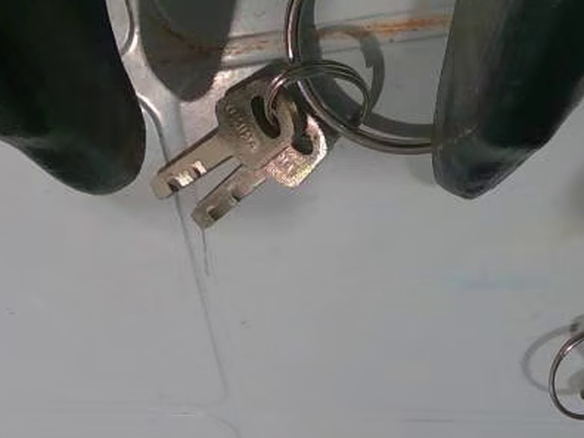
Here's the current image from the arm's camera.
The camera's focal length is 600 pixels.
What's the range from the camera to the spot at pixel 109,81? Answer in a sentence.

The depth of the spot at pixel 109,81 is 8.9 centimeters.

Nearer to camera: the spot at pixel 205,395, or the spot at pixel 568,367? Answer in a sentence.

When the spot at pixel 205,395 and the spot at pixel 568,367 are compared by distance to the camera, the closer is the spot at pixel 568,367.

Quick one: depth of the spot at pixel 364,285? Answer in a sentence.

The estimated depth of the spot at pixel 364,285 from the camera is 14.1 centimeters.

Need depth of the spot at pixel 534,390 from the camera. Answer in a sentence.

The spot at pixel 534,390 has a depth from the camera of 15.0 centimeters.

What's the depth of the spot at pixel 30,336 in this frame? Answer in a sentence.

The depth of the spot at pixel 30,336 is 18.4 centimeters.

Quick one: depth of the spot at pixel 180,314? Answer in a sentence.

Measured from the camera, the spot at pixel 180,314 is 16.1 centimeters away.

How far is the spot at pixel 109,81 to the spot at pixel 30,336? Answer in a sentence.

As the crow flies, the spot at pixel 109,81 to the spot at pixel 30,336 is 12.1 centimeters.

